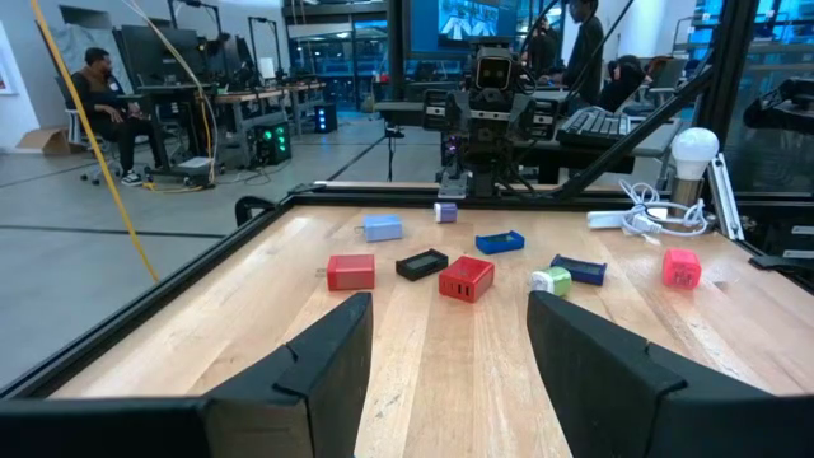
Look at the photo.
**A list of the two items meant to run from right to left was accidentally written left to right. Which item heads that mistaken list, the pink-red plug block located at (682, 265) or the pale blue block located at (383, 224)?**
The pale blue block

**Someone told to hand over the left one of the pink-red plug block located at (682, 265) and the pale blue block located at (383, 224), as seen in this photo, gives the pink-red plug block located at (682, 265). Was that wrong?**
Yes

